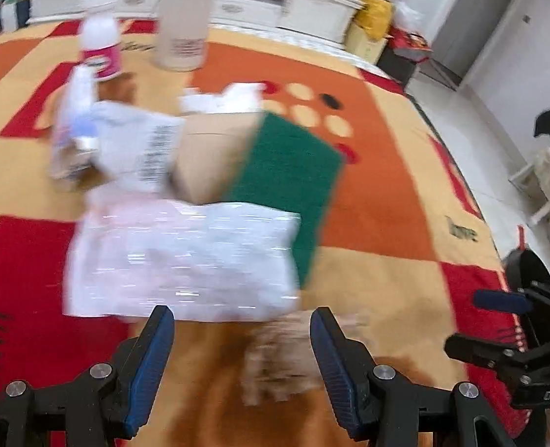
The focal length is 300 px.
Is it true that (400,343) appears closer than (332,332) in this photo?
No

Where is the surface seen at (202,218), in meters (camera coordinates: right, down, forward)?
(-0.039, -0.003, 0.159)

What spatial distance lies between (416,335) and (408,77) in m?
2.076

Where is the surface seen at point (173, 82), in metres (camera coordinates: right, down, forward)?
(-0.110, -0.160, 0.300)

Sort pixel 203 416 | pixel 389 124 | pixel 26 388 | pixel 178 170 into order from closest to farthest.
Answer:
pixel 26 388 < pixel 203 416 < pixel 178 170 < pixel 389 124

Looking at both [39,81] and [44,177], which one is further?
[39,81]

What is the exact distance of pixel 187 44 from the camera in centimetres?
29.5

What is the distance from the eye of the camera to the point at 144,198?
0.162 metres

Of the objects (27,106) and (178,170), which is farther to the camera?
(27,106)

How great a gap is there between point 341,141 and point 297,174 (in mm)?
154

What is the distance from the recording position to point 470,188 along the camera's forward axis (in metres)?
1.442

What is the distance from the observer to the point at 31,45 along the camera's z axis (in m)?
0.295

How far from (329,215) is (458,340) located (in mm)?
141

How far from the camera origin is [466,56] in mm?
2963

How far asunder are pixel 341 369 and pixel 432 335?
0.590 feet

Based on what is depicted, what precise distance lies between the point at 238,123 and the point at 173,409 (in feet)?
0.610

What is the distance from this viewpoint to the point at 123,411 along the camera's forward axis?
0.059 metres

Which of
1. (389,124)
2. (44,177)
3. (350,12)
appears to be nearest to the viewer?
(44,177)

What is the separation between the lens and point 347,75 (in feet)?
1.449

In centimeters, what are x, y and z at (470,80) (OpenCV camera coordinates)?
(227.5, -164.0, 265.1)

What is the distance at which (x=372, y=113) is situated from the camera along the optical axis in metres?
0.385

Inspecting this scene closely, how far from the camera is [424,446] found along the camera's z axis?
156 millimetres

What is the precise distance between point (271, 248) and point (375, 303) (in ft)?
0.335
